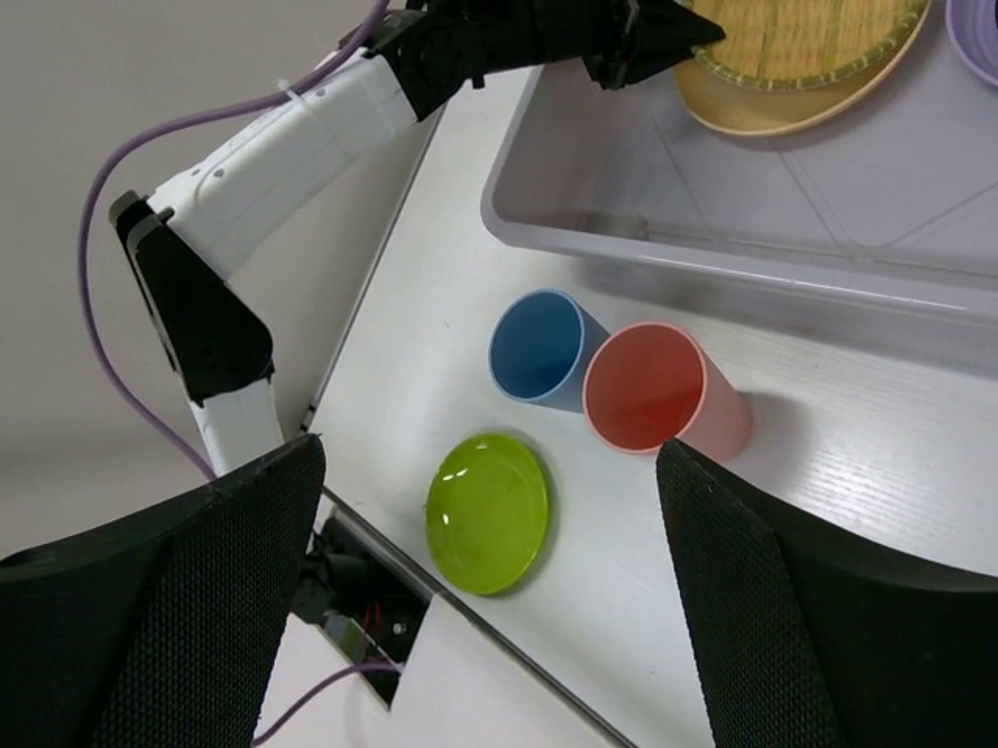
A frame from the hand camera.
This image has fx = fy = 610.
Quick check: is the blue cup at <546, 338> to the left of the end effector? (yes/no)
No

Is the claw currently positioned right of the pink cup at <652, 388>? (yes/no)
No

